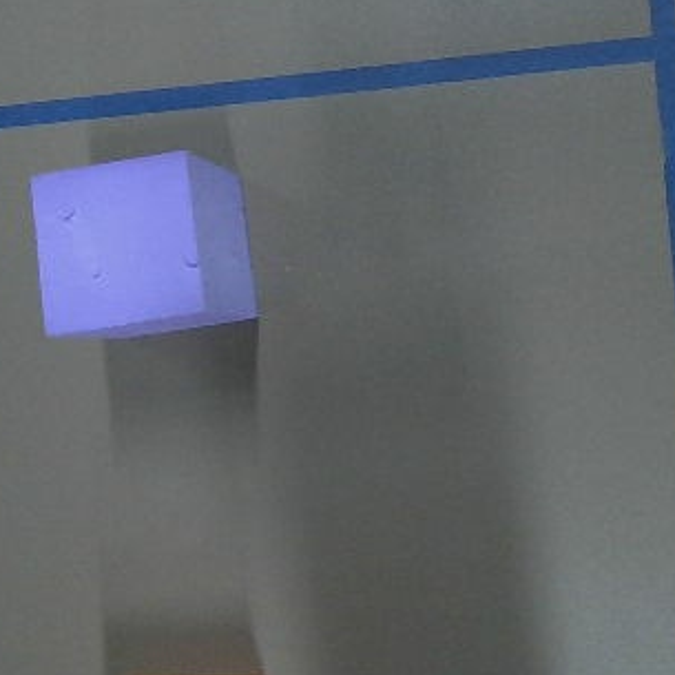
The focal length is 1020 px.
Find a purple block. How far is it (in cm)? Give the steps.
Location: (144, 253)
Opposite edges: (38, 258), (245, 232)
Apparent size = √((245 - 38)² + (258 - 232)²) = 209 px
Actual size ≈ 7.9 cm
Distance = focal length × actual size / apparent size = 1020 × 7.9 / 209 = 38.6 cm
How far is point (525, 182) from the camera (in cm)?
41.2
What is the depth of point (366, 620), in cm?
40.6
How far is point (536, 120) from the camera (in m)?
0.414
